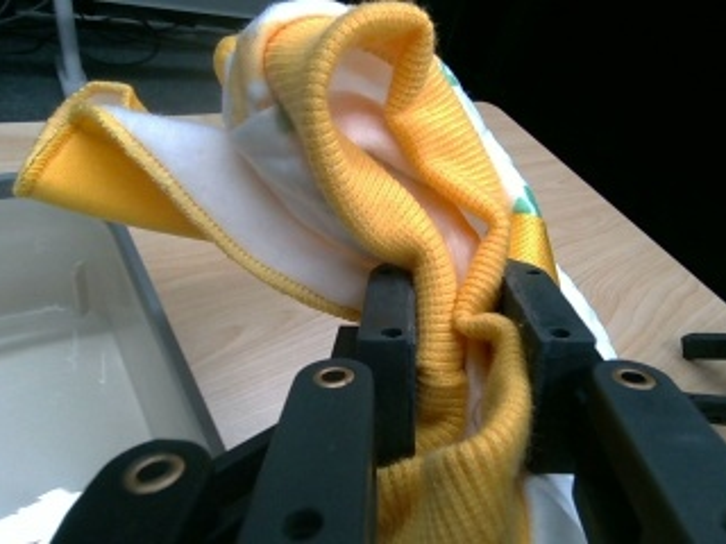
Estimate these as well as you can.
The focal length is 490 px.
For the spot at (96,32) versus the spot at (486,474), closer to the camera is the spot at (486,474).
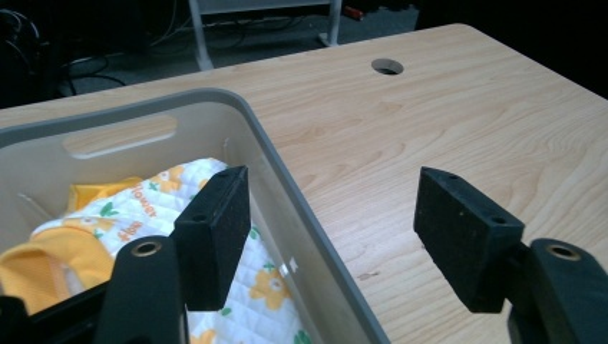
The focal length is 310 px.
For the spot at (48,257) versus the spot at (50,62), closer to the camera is the spot at (48,257).
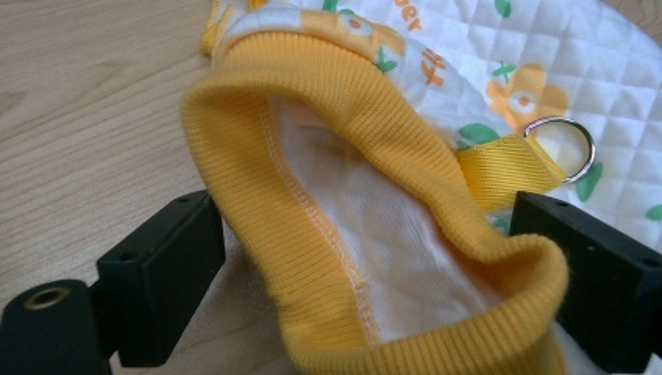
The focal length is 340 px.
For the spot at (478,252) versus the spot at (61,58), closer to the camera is the spot at (478,252).
